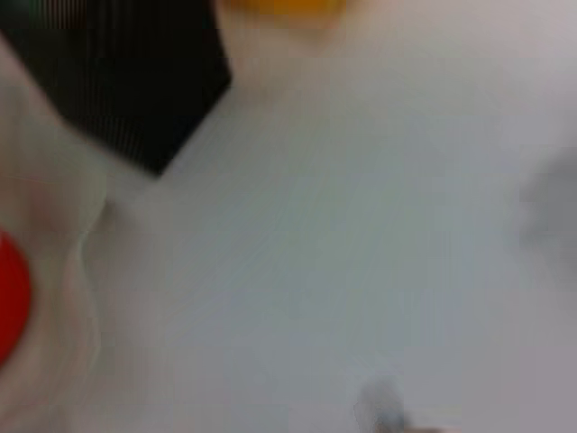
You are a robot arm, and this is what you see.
Please report the distance between the lens and the surface at (403,43). Use mm.
297 mm.
What is the depth value of the surface at (169,212) in mm?
275 mm.
Taking 600 mm as the threshold, is the surface at (407,251) beyond it from the camera? Return a boolean.
False
